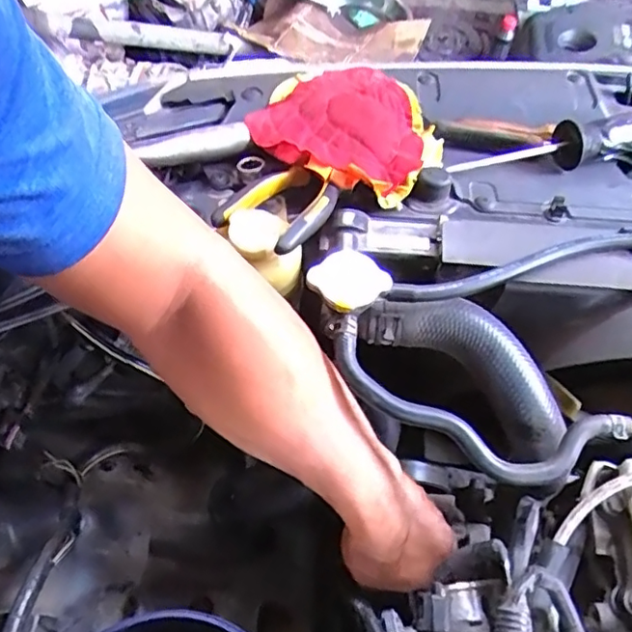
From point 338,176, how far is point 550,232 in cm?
17.6

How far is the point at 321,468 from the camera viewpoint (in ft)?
1.316

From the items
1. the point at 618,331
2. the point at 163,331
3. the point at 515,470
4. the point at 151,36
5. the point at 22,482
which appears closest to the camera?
the point at 163,331

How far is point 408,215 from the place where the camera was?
0.502m

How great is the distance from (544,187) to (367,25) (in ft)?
5.764

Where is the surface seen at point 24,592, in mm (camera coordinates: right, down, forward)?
(-217, 206, 435)

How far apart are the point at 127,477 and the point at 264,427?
271mm

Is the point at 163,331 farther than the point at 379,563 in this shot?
No

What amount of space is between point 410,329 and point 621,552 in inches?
8.17

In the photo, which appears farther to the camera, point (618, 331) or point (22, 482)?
point (22, 482)

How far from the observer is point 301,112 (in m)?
0.520

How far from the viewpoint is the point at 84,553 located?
20.31 inches

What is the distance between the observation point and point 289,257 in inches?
18.04

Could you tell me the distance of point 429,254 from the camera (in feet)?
1.542

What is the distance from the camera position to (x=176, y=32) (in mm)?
1798

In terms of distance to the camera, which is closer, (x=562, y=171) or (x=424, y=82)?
(x=562, y=171)

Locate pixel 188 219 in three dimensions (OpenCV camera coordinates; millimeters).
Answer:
(-79, -60, 363)

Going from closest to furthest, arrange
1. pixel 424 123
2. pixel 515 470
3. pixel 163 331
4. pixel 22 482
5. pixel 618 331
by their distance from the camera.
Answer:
pixel 163 331 → pixel 515 470 → pixel 618 331 → pixel 22 482 → pixel 424 123

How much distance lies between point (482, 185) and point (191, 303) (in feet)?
0.987

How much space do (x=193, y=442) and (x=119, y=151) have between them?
39.4 cm

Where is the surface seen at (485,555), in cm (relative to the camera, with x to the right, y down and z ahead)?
(10.1, 14.2, 34.6)

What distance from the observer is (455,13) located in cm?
212.4

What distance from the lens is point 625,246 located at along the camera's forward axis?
17.78 inches
